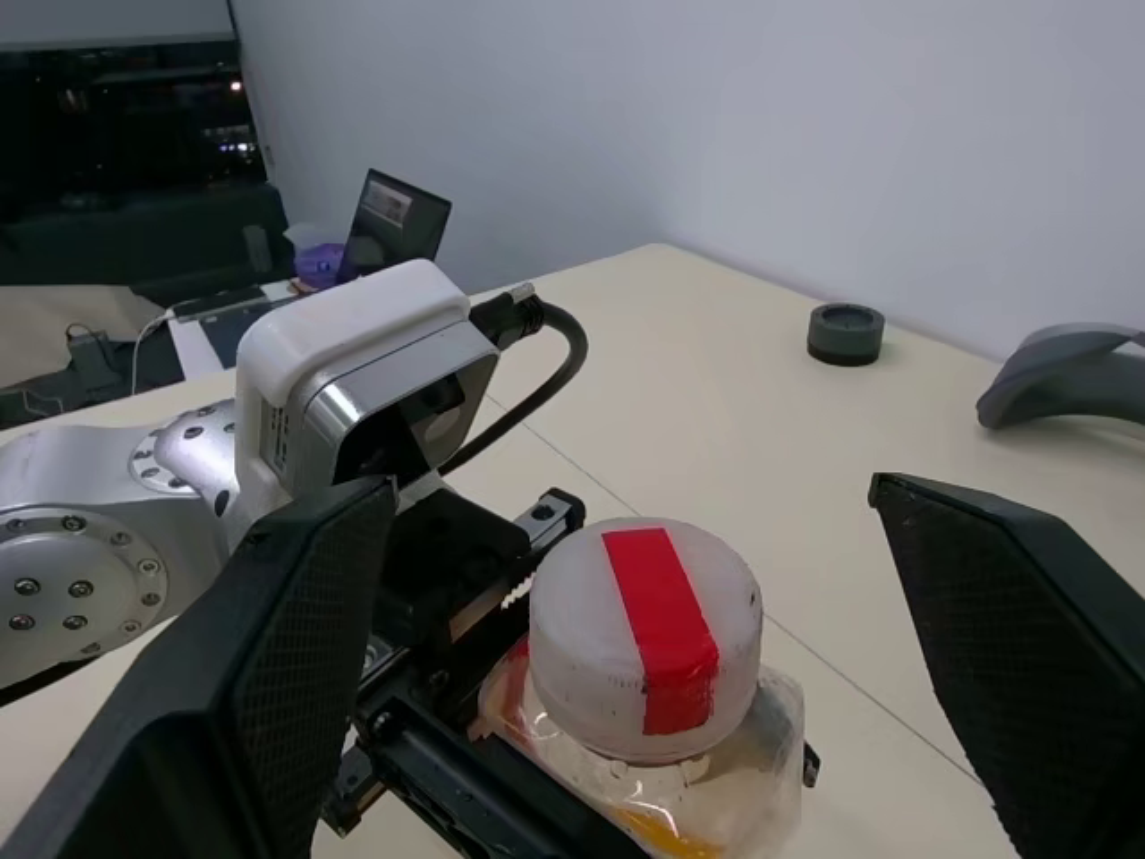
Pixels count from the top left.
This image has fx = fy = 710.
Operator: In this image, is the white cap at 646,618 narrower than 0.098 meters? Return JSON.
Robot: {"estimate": true}
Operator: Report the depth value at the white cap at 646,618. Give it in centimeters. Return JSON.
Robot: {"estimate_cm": 11.6}
